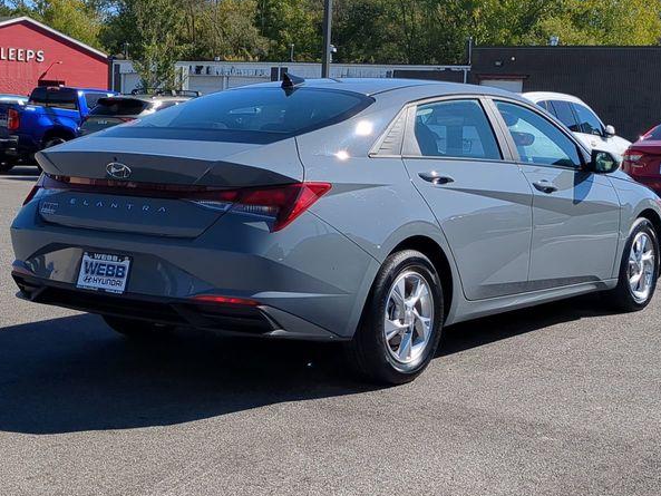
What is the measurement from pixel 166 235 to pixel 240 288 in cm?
46

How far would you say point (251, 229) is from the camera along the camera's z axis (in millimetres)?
4815

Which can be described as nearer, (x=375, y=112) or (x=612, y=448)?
(x=612, y=448)

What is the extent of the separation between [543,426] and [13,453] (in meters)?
2.39

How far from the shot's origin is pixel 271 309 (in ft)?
15.9

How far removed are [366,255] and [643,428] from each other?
1560 millimetres

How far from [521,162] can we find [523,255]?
596 mm

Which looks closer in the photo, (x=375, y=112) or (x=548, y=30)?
(x=375, y=112)

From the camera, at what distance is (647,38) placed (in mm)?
75555

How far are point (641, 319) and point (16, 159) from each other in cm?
1667

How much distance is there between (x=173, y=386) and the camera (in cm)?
546

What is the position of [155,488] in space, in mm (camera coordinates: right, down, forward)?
(-671, 923, 3987)

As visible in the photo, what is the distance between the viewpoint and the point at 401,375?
5485mm

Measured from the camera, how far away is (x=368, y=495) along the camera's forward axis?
3.96m

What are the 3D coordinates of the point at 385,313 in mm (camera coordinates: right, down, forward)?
(280, 337, 5316)

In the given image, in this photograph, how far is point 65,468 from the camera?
4185 mm

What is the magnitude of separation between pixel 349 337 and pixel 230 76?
172ft

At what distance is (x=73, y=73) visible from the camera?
5341cm

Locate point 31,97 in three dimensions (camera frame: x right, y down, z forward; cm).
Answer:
(-645, -325, 2244)

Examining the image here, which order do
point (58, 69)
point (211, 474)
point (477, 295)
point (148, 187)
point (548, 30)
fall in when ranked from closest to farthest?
point (211, 474) < point (148, 187) < point (477, 295) < point (58, 69) < point (548, 30)

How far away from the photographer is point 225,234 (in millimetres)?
4832

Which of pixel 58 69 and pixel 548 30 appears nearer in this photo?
pixel 58 69

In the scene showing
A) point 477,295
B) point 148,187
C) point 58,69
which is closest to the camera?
point 148,187
